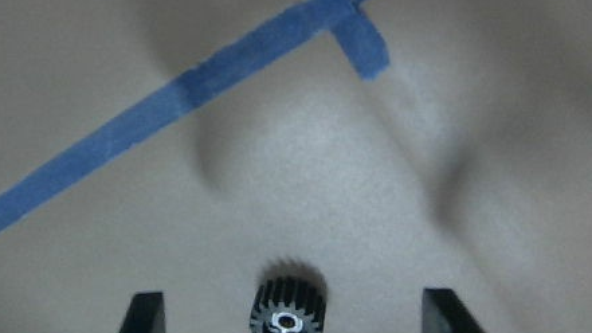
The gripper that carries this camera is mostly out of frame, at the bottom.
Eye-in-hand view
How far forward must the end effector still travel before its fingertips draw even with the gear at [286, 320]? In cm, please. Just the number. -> 2.3
